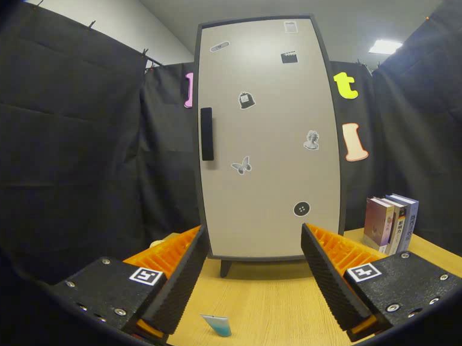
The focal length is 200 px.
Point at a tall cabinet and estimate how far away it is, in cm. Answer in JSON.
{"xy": [266, 142], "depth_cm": 48.0}
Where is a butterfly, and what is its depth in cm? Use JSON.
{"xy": [243, 166], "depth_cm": 47.7}
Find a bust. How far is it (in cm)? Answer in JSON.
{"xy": [312, 140], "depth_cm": 47.8}
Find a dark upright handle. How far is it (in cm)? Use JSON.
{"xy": [207, 134], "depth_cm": 45.5}
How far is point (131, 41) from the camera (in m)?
1.239
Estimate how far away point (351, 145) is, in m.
1.275
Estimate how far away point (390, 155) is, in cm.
115.4
